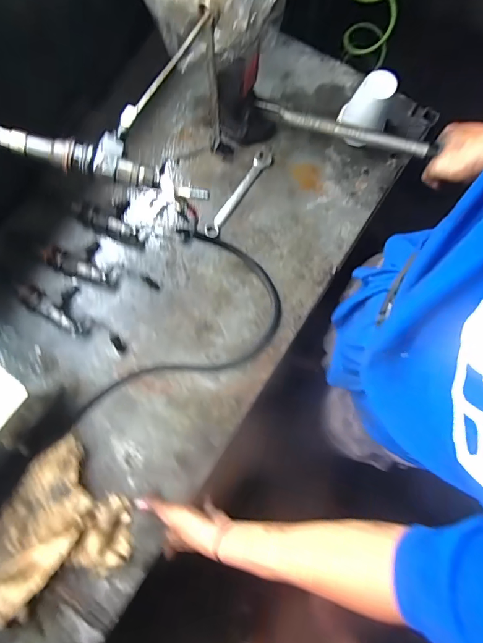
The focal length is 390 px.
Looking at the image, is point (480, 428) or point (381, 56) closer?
point (480, 428)

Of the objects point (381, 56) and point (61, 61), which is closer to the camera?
point (61, 61)

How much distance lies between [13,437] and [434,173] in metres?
0.654

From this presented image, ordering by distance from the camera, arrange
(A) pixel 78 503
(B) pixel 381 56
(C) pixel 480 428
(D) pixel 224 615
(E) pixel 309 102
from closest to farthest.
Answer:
1. (C) pixel 480 428
2. (A) pixel 78 503
3. (E) pixel 309 102
4. (B) pixel 381 56
5. (D) pixel 224 615

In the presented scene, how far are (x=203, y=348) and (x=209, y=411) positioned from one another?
98 millimetres

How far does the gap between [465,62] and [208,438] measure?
129.1 centimetres

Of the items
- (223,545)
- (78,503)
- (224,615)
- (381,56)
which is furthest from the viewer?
(224,615)

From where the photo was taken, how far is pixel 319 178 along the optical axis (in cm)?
67.4

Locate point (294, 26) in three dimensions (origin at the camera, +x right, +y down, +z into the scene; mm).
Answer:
(109, -635, 853)

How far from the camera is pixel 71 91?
2.077 feet

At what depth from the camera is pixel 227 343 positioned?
620mm

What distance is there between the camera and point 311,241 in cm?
65.3

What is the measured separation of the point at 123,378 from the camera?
597 millimetres

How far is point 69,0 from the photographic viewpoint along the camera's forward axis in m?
0.571

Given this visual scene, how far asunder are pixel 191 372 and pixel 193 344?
1.73 inches

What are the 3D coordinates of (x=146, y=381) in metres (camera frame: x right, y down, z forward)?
(-0.150, 0.093, 0.600)

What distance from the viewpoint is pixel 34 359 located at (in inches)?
22.55

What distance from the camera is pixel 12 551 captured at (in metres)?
0.525

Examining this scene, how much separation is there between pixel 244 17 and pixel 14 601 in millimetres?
790

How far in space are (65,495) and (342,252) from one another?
0.553m

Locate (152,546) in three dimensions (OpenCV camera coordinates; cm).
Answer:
(-13.2, 32.9, 56.4)

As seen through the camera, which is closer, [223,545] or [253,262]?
[223,545]

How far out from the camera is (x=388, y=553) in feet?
1.251
